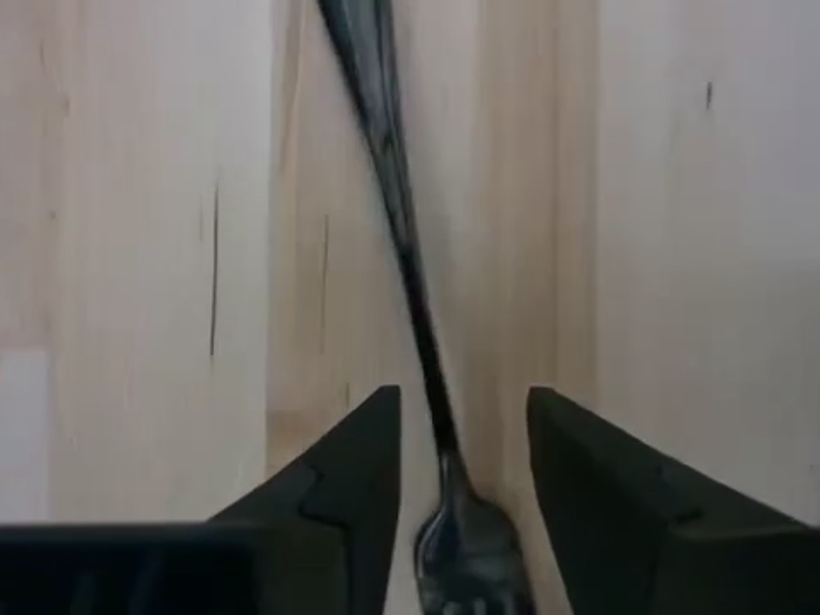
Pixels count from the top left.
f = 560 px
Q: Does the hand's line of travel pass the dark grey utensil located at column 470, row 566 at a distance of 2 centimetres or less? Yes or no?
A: No
